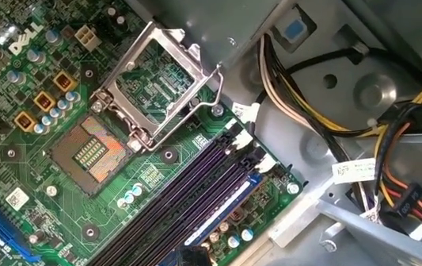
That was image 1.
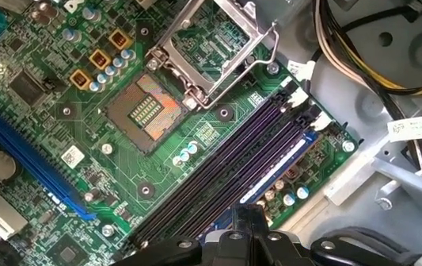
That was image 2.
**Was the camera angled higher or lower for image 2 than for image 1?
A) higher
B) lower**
B)

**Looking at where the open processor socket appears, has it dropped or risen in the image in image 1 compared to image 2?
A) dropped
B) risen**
A)

